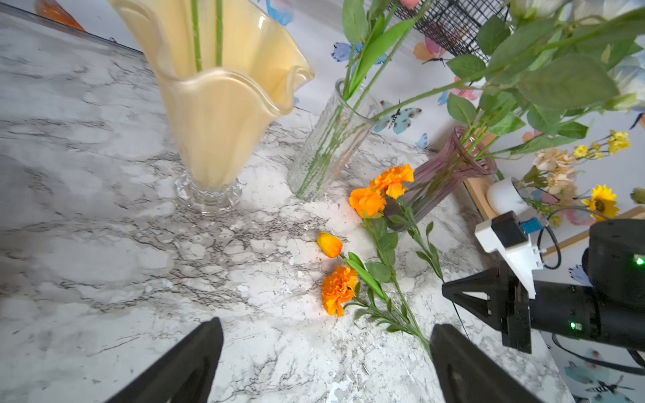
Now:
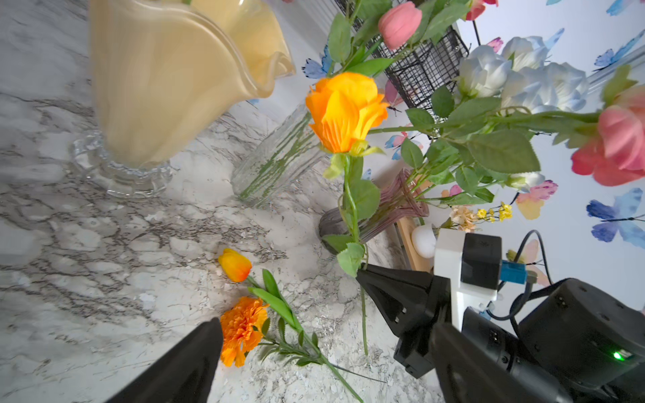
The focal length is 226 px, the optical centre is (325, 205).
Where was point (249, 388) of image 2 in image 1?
[332, 355]
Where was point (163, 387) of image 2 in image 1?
on the gripper
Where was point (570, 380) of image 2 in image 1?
moved
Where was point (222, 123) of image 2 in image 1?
[271, 133]
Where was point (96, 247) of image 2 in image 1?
[204, 255]
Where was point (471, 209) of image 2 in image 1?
[565, 149]
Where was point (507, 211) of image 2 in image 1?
[622, 140]
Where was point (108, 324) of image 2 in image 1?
[222, 309]
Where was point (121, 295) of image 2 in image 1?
[226, 288]
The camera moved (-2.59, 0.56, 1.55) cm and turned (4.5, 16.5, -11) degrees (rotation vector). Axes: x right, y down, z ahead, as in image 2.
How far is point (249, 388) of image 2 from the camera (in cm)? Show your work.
In image 1: (332, 355)
Lens distortion: small, but non-square pixels can throw off triangulation
Depth by eye ≈ 27.5 cm
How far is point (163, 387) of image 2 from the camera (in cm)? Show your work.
In image 1: it moves with the camera, so can't triangulate
Depth by eye ≈ 6.7 cm
